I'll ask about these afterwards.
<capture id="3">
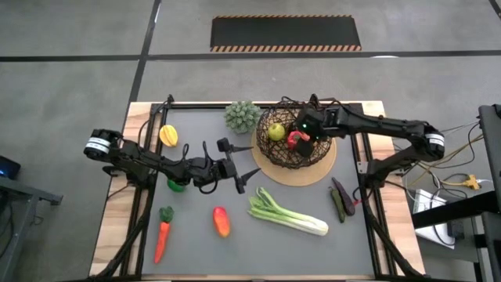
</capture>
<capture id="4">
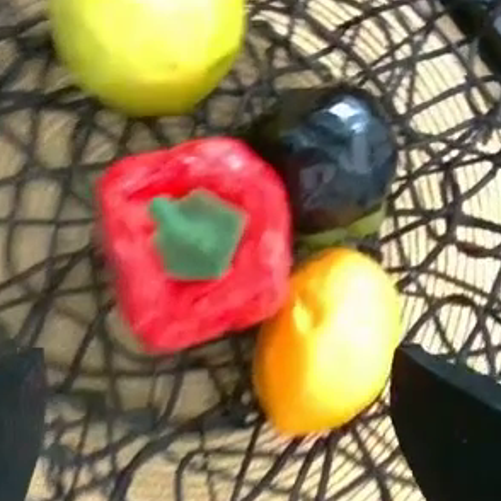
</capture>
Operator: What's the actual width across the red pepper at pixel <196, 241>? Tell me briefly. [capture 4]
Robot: My estimate is 5.6 cm.
